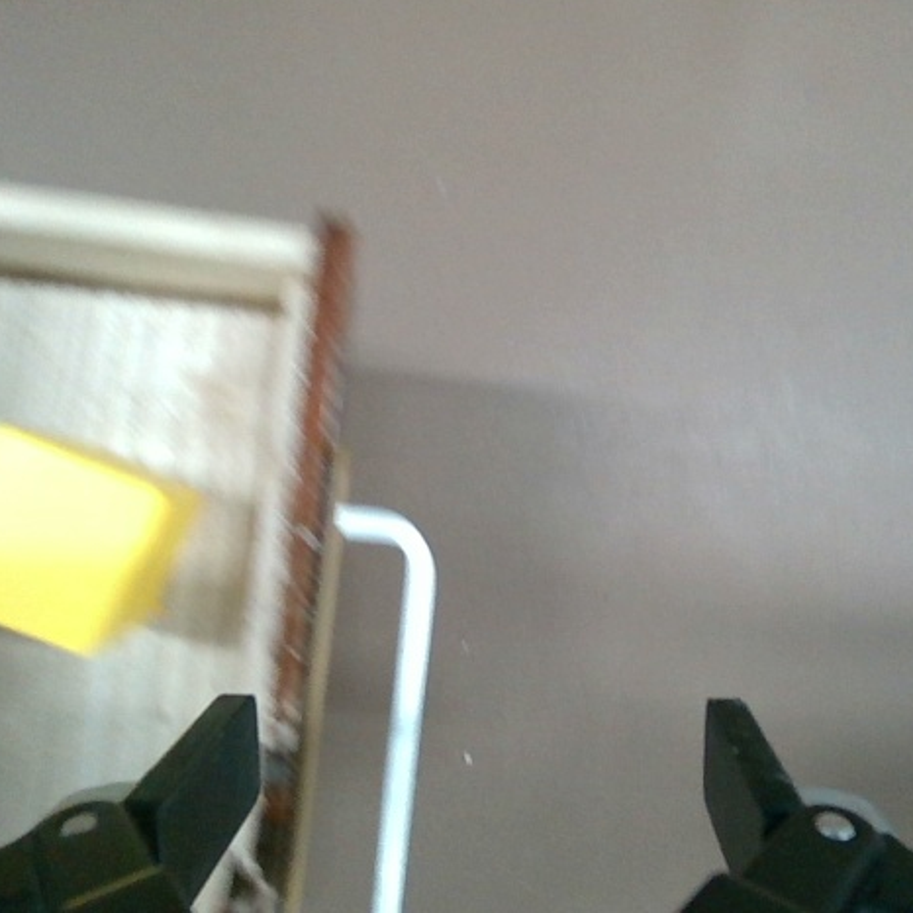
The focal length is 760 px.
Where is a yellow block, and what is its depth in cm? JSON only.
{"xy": [49, 541], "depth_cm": 22.0}
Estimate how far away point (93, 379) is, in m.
0.252
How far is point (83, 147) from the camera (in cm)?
37.6
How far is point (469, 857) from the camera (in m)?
0.379
